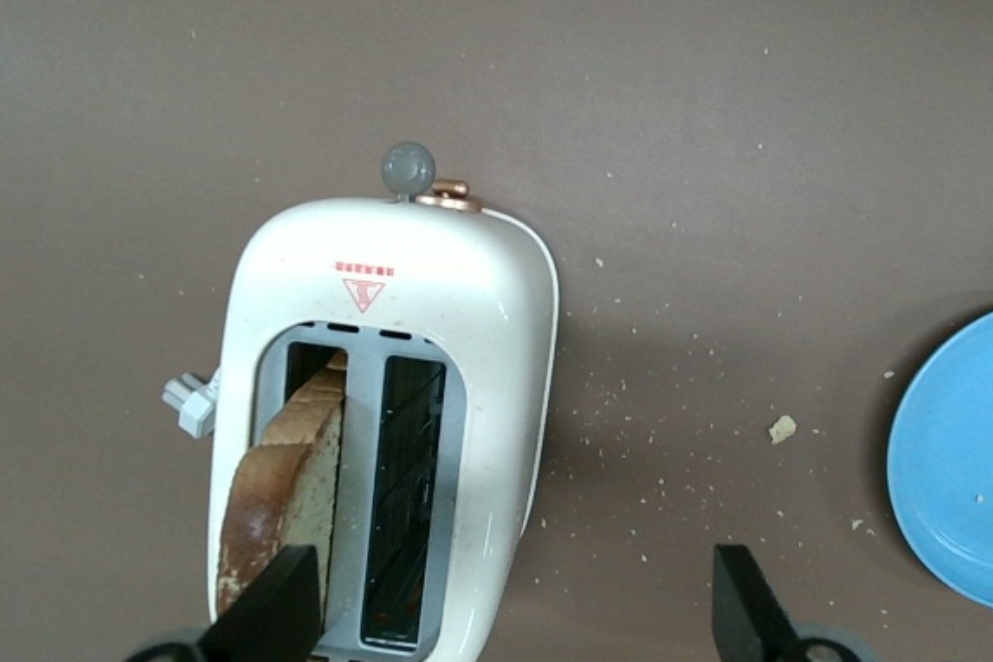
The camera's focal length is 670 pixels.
finger alignment to the toaster at 501,349: Left: 14 mm, then up: 35 mm.
end effector approach distance the toaster at 501,349: 110 mm.
